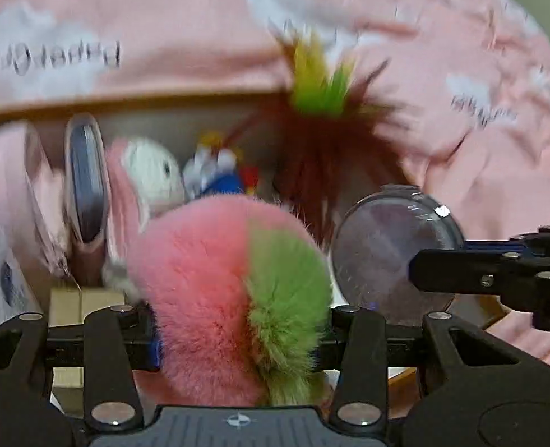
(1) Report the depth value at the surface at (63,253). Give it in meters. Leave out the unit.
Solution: 0.174
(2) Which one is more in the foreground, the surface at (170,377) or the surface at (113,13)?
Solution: surface at (170,377)
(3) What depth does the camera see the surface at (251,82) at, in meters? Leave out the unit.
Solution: 0.336
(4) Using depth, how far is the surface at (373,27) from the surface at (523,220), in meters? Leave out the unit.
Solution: 0.279
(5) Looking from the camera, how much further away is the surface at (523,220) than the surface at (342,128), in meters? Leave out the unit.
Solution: 0.123
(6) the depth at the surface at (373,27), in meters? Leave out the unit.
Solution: 0.459
